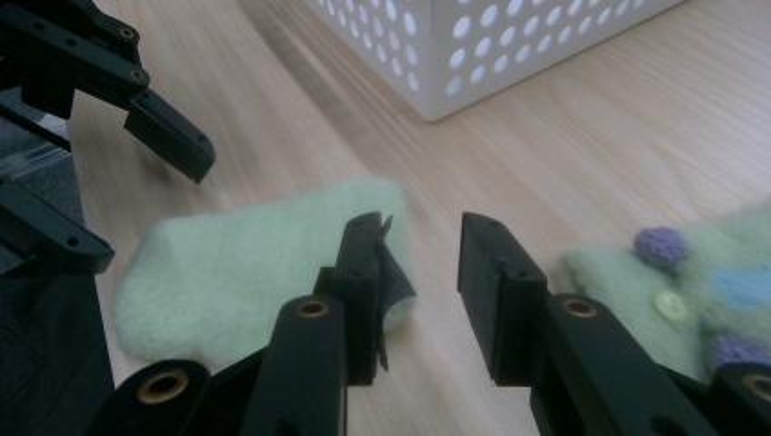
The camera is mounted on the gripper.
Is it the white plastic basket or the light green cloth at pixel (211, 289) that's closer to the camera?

the light green cloth

